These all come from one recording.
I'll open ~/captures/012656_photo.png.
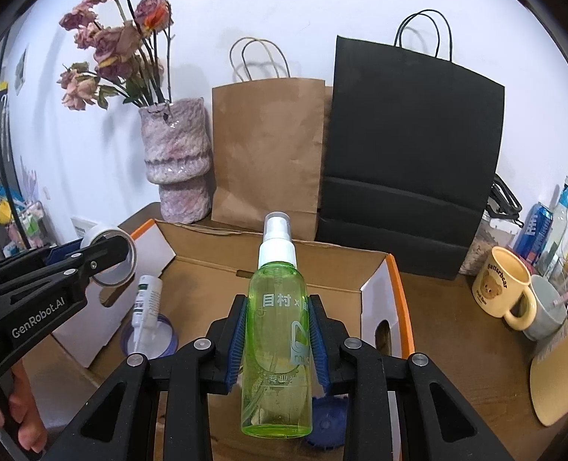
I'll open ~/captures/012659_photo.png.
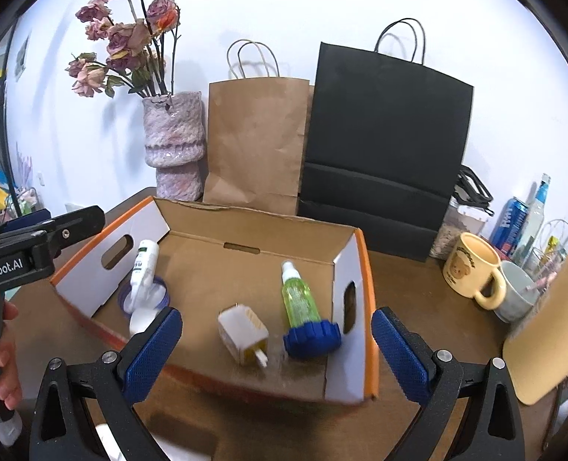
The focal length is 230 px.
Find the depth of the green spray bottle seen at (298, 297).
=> 23.0 centimetres
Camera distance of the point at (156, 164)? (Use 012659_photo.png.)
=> 37.9 centimetres
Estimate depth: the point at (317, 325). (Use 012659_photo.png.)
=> 18.2 centimetres
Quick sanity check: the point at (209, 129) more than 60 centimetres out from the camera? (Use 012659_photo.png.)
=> No
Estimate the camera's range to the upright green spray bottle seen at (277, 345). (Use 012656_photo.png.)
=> 8.6 centimetres
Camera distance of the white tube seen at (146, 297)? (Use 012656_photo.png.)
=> 19.9 centimetres
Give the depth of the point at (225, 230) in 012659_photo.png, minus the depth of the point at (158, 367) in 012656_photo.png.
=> 27.5 centimetres
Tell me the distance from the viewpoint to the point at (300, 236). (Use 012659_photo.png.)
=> 31.5 centimetres
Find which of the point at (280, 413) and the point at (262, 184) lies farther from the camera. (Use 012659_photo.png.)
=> The point at (262, 184)
